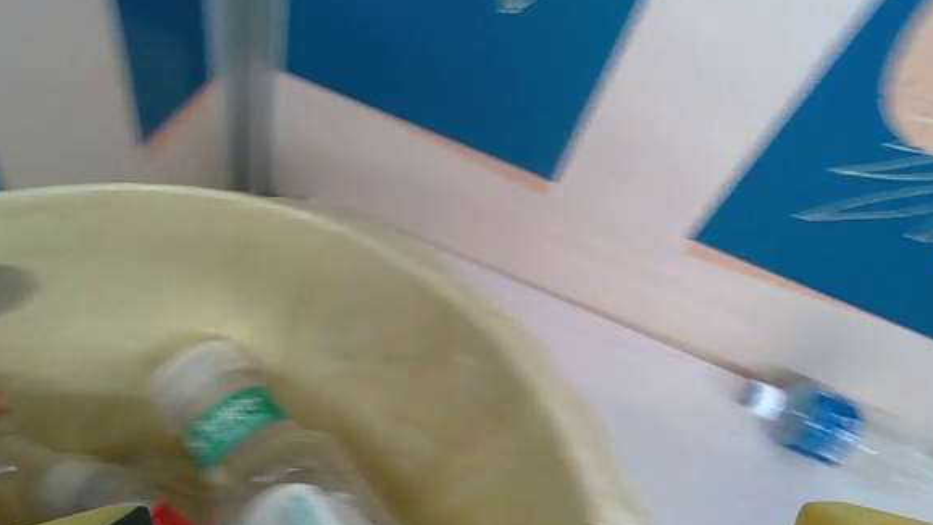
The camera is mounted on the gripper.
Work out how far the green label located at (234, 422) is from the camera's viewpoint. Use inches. 9.7 in
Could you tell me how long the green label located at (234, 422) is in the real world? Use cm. 3.7 cm
